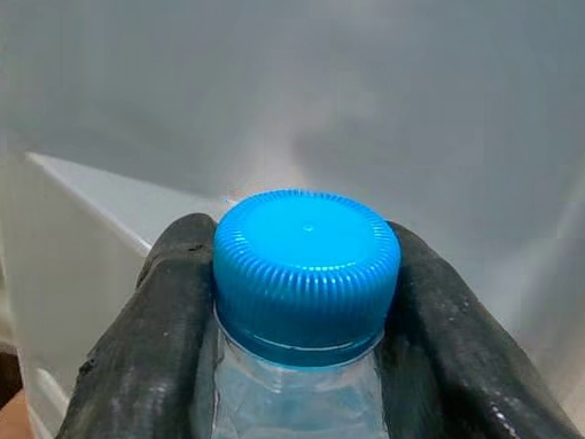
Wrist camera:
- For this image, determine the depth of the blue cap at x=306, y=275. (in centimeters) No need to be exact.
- Somewhere near 6 cm.
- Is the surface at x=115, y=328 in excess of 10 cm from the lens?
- No
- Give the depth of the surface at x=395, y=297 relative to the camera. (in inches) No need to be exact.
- The depth is 3 in.
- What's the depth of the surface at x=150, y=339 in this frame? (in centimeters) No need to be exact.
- Roughly 6 cm.
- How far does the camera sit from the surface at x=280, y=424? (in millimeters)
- 81 mm or so.
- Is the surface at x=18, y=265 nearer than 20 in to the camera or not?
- Yes
